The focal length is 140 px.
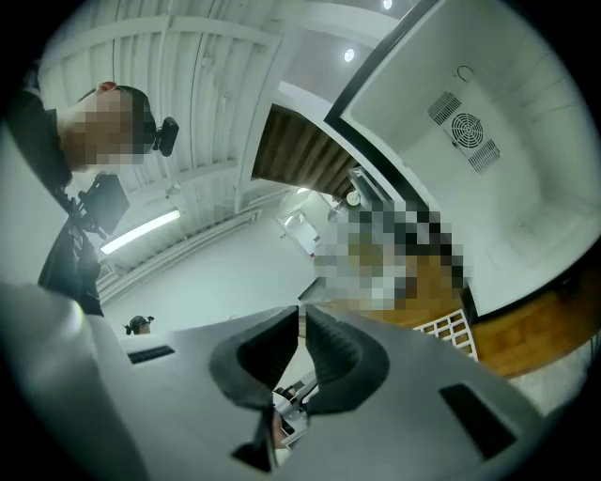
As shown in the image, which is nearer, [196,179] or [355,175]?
[355,175]

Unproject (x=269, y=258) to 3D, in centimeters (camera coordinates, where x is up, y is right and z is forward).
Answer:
(-44.6, -70.7, 323.5)

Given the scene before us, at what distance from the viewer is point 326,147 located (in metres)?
2.203

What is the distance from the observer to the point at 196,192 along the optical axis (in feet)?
6.319

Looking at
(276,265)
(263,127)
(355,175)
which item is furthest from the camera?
(276,265)

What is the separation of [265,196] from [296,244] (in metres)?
1.460

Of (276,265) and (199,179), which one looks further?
(276,265)

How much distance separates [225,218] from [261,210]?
0.857 m

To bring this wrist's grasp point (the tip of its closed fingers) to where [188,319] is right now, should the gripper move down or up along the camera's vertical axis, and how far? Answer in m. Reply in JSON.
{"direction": "down", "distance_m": 1.407}

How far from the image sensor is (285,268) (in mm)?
3281

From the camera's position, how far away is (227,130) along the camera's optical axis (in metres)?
1.475

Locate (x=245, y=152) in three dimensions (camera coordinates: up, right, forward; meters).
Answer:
(1.216, -0.767, 1.736)

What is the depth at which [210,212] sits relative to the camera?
2541 millimetres

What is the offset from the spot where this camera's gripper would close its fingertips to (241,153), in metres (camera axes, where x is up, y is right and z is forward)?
(1.265, -0.819, 1.636)

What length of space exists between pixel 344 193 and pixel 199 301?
379.1cm

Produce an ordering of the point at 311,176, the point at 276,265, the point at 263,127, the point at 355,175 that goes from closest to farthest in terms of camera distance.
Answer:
the point at 355,175, the point at 263,127, the point at 311,176, the point at 276,265

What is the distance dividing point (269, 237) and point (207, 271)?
164.6cm

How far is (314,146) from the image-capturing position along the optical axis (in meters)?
2.137

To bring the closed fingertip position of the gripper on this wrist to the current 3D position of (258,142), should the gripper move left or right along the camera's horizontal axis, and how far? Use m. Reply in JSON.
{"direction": "left", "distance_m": 0.578}

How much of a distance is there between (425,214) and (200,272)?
3217 mm

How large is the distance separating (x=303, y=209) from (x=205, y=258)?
300.2 cm

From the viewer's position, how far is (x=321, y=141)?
6.667 ft

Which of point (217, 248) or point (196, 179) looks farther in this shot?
point (217, 248)

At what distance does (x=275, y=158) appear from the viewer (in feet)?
7.325

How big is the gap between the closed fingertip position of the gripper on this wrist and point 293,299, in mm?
3168

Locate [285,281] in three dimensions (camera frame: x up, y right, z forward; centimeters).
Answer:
(-94.5, -35.1, 313.2)

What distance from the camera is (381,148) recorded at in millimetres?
160
